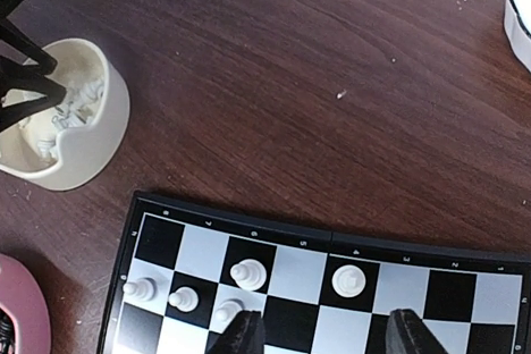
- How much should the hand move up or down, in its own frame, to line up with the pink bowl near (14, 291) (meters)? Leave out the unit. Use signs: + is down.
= 0.103
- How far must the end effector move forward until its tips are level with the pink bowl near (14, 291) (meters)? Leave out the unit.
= 0.071
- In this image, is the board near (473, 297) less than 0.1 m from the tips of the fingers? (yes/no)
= No.
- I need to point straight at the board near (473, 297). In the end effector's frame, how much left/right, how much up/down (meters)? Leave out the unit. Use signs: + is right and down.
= (0.094, 0.097)
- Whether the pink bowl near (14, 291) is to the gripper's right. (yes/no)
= No.
